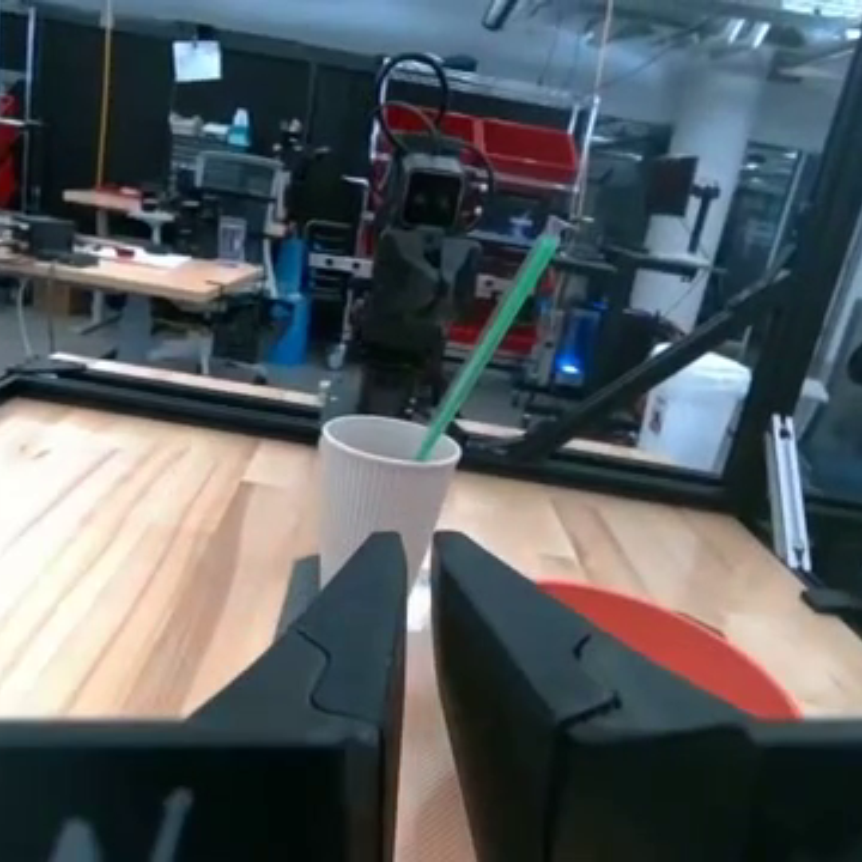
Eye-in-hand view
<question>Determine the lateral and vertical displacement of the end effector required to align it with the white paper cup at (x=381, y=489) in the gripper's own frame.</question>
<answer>right 6 millimetres, down 122 millimetres</answer>
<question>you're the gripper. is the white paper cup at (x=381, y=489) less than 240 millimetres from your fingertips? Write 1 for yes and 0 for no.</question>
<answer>0</answer>
